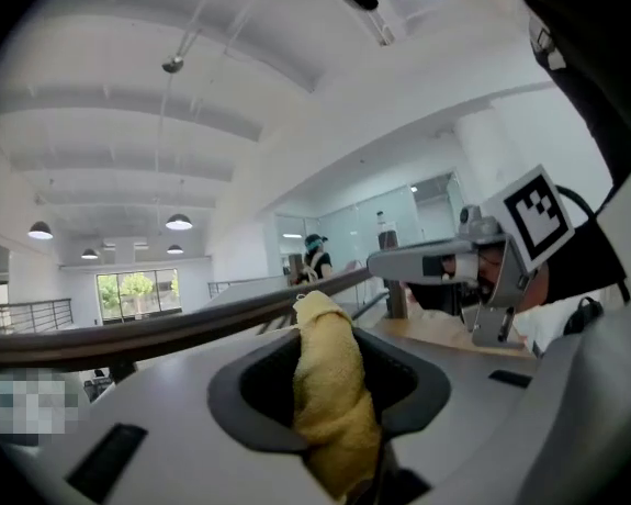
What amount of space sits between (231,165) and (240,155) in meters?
0.41

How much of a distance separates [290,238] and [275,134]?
2287 mm

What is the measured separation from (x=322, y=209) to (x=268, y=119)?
2.47 m

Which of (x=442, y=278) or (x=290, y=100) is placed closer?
(x=442, y=278)

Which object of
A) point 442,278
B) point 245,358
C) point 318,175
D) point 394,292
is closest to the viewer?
point 245,358

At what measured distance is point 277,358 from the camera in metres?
0.07

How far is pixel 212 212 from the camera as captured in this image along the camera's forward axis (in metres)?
4.76

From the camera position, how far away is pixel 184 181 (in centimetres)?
318.0

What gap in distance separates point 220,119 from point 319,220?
3269 mm

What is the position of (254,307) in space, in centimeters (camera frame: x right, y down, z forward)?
(-16.6, 14.9, 42.3)

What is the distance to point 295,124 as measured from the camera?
6.849 feet

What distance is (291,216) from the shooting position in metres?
3.99

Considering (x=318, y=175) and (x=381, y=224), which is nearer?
(x=381, y=224)

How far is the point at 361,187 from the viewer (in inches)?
136.65

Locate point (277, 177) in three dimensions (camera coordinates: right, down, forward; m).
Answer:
(-0.614, -1.186, 2.448)

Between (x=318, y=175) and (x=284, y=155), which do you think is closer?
(x=318, y=175)

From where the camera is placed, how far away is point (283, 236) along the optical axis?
12.623ft

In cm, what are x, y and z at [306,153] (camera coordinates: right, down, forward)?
(-12.5, -130.5, 197.3)

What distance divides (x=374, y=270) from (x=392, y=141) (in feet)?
5.83

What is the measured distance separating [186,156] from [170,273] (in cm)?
392.7

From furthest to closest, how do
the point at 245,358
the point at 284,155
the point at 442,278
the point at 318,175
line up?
the point at 284,155
the point at 318,175
the point at 442,278
the point at 245,358

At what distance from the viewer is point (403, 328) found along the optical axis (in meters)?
0.65

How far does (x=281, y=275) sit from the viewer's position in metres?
3.40
